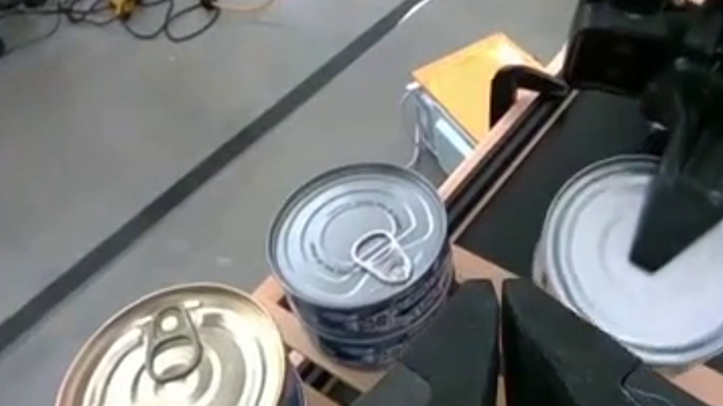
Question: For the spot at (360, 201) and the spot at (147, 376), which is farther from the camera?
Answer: the spot at (360, 201)

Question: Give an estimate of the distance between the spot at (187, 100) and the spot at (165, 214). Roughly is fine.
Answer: 0.5 m

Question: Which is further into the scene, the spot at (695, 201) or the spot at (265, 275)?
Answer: the spot at (265, 275)

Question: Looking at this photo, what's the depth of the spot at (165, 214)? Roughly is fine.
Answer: 1.8 m

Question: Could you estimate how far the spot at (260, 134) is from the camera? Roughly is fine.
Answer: 1.9 m

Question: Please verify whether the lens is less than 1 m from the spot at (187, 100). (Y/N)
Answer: N

